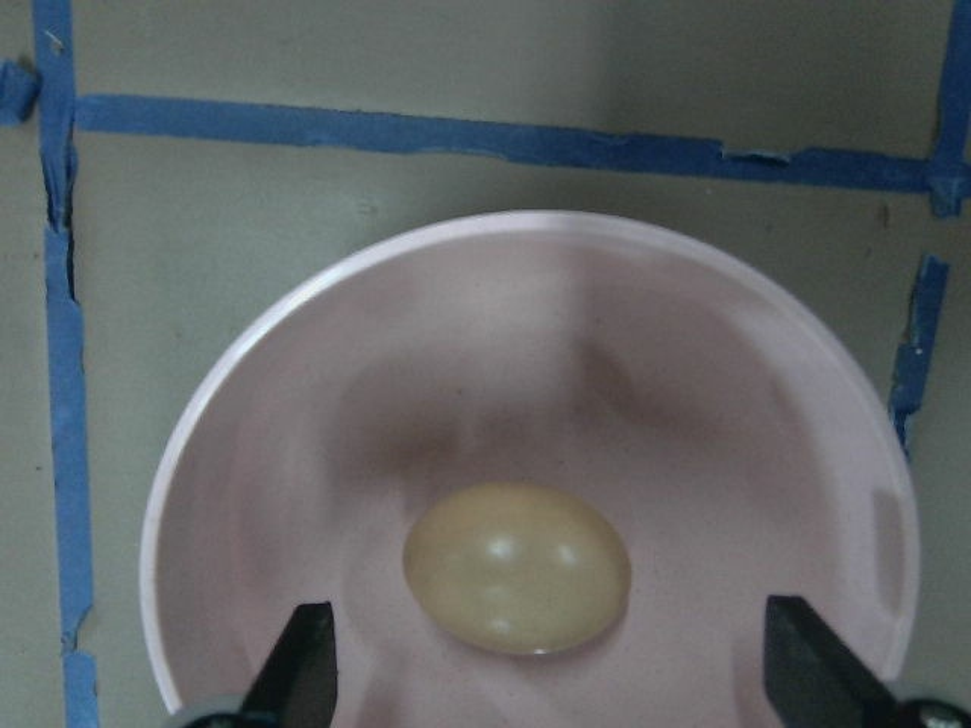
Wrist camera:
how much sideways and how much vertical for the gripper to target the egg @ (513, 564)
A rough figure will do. 0.01 m left and 0.01 m up
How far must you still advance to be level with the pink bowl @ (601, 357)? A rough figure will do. Approximately 0.03 m
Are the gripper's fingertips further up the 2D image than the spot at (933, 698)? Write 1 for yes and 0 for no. 1
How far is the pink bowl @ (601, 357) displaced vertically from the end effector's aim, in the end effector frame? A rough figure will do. 0.06 m up
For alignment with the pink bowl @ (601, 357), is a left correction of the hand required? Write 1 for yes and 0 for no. 0
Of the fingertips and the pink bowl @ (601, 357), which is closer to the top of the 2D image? The pink bowl @ (601, 357)
